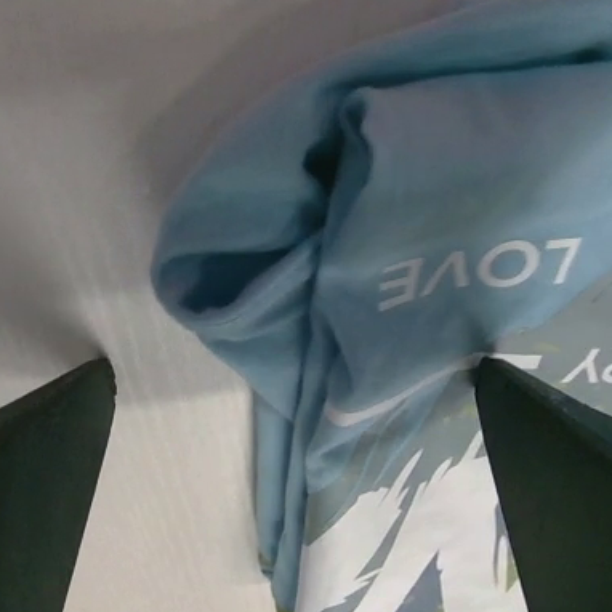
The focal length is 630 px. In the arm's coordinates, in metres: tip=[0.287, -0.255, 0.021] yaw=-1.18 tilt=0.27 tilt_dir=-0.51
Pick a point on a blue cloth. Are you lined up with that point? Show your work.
Blue cloth: at (550, 178)
Going straight down, the gripper lands at: (293, 372)
Error right in the image ≈ 0.040 m
Error up in the image ≈ 0.057 m
Image right, in the arm's axes = (cos(yaw), sin(yaw)) = (cos(-1.18), sin(-1.18)) = (0.381, -0.925)
Image up, in the arm's axes = (-sin(yaw), cos(yaw)) = (0.925, 0.381)
Move = error right · image right + error up · image up = 0.040 · (0.381, -0.925) + 0.057 · (0.925, 0.381) = (0.068, -0.015) m
Target = tip + move = (0.287, -0.255) + (0.068, -0.015) = (0.355, -0.270) m
Length of the move = √(0.068² + (-0.015)²) = 0.070 m
Lined up (within 0.02 m)? 0.070 ≥ 0.02, so no
